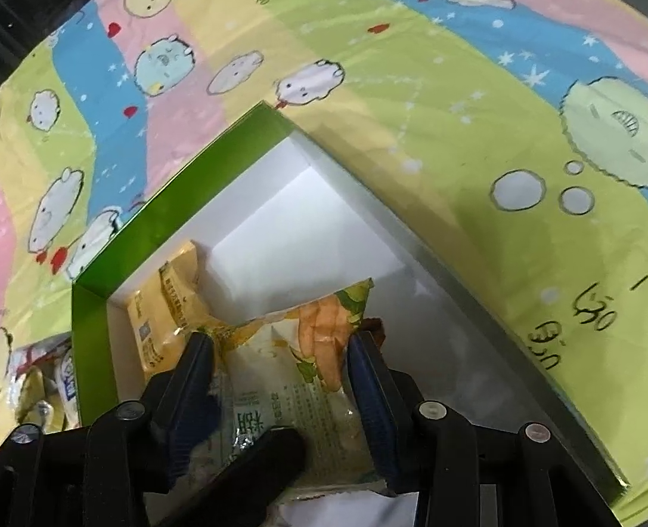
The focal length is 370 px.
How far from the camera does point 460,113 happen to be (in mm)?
249

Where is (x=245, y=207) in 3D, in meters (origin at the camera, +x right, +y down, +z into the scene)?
(-0.059, -0.042, 0.270)

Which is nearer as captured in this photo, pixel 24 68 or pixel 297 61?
pixel 297 61

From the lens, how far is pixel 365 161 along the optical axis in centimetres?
26.1

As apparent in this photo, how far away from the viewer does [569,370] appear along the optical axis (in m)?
0.146

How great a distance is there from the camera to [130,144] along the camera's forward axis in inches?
17.86

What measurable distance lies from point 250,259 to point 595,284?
0.224 meters

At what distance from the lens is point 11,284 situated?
0.450 meters

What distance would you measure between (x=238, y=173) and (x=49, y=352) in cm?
23.3

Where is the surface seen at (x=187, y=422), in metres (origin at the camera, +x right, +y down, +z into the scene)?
(-0.032, 0.039, 0.079)

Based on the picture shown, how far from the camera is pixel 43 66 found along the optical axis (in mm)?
449

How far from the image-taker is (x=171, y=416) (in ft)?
0.240

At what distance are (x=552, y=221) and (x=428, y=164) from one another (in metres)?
0.093

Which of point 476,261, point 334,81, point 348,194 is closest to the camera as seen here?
point 476,261

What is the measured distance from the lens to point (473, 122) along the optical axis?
240 mm

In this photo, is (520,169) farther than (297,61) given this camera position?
No

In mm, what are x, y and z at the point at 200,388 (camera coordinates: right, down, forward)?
(-33, 34, 92)

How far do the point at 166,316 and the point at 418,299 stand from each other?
0.155m

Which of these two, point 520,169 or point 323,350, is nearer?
point 323,350

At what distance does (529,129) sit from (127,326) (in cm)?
33.5

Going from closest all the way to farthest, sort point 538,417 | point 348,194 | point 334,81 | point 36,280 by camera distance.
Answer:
point 538,417, point 348,194, point 334,81, point 36,280

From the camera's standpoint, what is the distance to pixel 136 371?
9.11 inches

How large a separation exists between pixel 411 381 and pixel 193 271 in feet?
0.661
